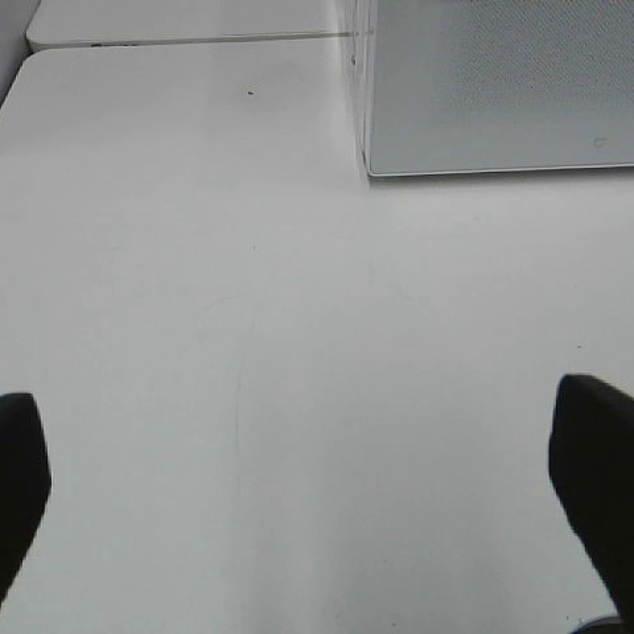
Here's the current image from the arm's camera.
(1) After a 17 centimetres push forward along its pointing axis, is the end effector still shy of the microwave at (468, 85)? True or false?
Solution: True.
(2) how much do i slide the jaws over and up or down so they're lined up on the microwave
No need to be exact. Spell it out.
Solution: Right thirteen centimetres / up four centimetres.
